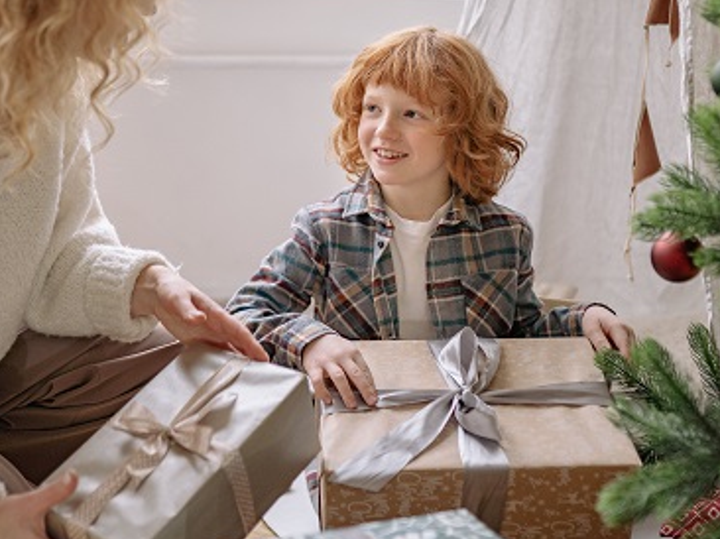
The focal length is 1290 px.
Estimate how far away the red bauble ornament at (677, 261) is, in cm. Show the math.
Endpoints: (674, 232), (674, 283)
True size ~ 5.2 cm
Size in the image = 283 - 232 = 51 px
Depth = focal length * true size / size in the image = 1290 * 5.2 / 51 = 131.5 cm
